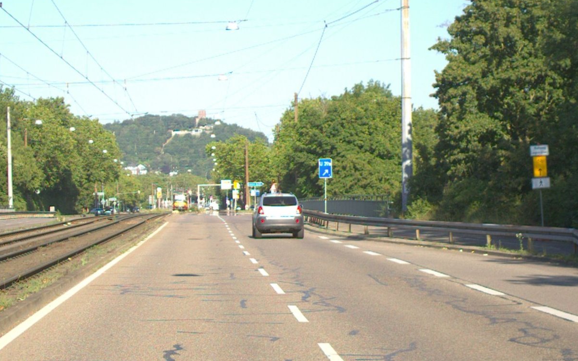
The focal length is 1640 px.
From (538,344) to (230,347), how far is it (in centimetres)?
324

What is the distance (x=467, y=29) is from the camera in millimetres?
67871

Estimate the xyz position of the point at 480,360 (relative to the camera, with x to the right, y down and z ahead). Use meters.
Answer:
(1.81, 1.69, 15.59)

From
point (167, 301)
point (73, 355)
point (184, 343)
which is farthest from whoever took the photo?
point (167, 301)

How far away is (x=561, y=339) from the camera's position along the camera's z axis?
58.8 ft

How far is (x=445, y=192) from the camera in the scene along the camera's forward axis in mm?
73029

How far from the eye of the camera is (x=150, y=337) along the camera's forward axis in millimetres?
17670

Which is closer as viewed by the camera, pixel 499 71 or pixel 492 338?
pixel 492 338

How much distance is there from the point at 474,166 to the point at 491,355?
50760 millimetres

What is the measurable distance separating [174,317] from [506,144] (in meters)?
48.7

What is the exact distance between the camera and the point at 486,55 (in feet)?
217

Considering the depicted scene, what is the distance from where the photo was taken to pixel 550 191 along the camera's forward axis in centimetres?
5617

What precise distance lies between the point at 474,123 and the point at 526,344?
1958 inches

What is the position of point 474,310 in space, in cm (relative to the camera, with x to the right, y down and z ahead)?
(251, 175, 2241)

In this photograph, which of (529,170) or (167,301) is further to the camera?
(529,170)

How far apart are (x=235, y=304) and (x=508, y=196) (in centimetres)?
3833

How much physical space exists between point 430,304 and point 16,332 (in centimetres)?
775

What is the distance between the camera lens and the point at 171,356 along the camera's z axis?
15.6 m

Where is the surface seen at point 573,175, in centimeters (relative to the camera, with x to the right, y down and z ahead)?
(976, -16, 5686)

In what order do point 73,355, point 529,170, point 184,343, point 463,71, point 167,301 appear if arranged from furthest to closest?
point 463,71 → point 529,170 → point 167,301 → point 184,343 → point 73,355

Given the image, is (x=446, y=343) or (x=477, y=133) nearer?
(x=446, y=343)

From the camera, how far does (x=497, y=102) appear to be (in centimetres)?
6783

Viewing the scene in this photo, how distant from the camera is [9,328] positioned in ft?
58.1
